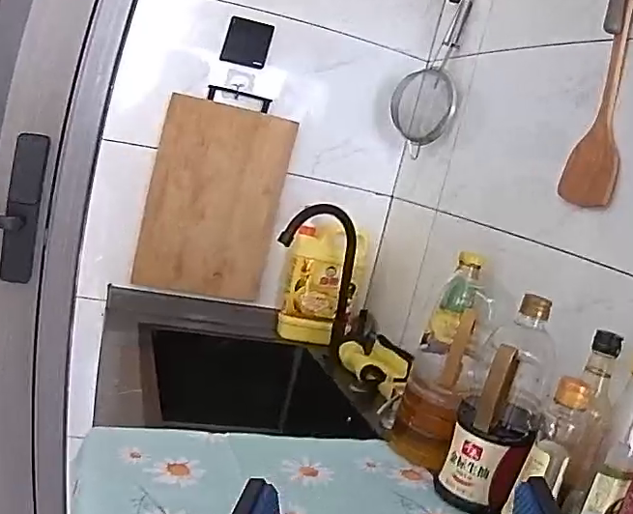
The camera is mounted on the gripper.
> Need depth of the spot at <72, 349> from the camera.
114.1 centimetres from the camera.
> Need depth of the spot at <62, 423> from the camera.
116.5 centimetres from the camera.
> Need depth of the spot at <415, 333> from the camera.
106.4 centimetres from the camera.
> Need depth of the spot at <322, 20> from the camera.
113.6 centimetres from the camera.
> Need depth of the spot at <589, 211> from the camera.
69.8 centimetres from the camera.
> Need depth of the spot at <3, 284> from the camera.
107.7 centimetres from the camera.
